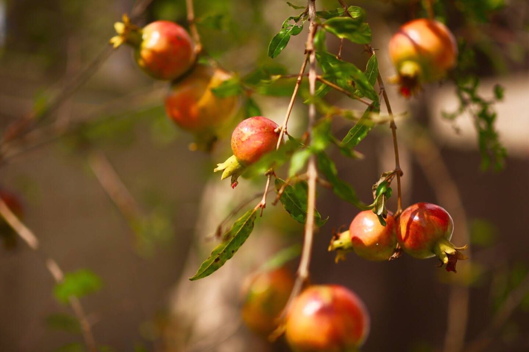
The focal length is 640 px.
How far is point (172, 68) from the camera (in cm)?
57.6
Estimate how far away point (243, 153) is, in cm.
45.3
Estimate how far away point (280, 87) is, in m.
0.47
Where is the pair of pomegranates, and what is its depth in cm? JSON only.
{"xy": [405, 232], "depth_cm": 46.3}
